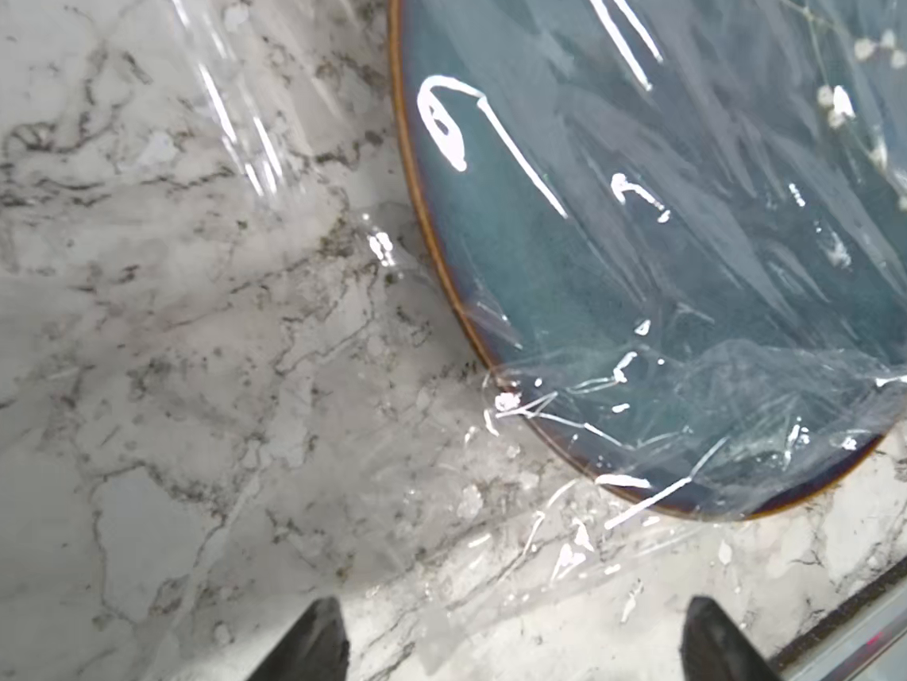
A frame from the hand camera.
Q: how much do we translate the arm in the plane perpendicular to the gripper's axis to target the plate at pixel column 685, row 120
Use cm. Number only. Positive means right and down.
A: (5.2, -6.6)
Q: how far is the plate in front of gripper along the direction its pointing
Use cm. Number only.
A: 9.9
